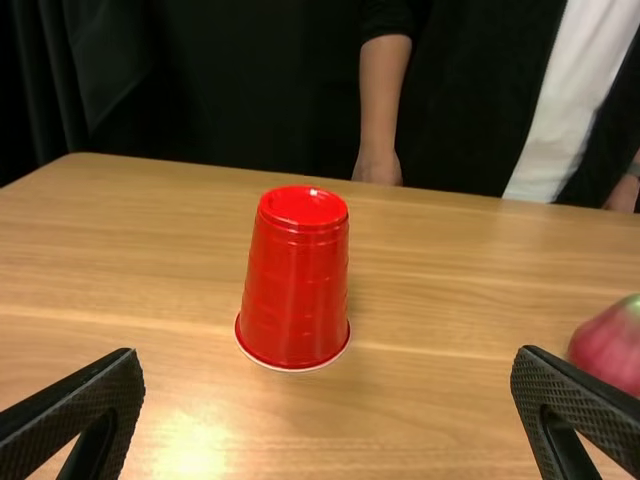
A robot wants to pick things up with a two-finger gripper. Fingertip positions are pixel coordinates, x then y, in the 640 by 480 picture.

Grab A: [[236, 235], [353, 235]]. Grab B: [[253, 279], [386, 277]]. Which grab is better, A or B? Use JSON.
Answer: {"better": "A", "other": "slips"}

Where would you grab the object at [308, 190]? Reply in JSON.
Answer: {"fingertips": [[235, 245], [362, 255]]}

